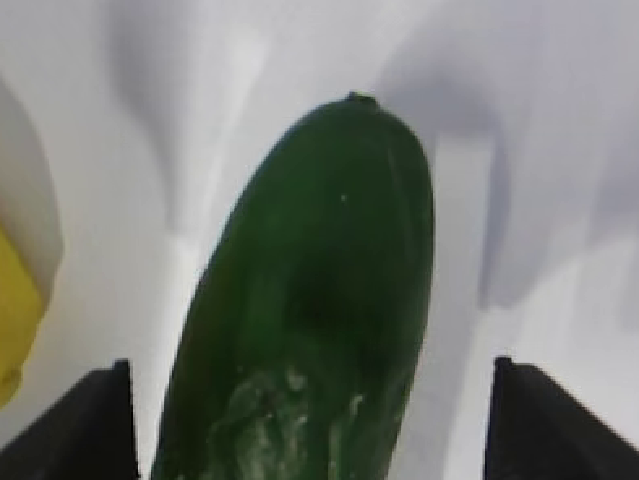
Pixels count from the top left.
[request] What's the camera's distance to the point at (613, 471)? Reply in plain English.
[reply] From the lens, the point at (613, 471) is about 9 cm away.
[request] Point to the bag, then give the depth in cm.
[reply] I don't see any bag in this image.
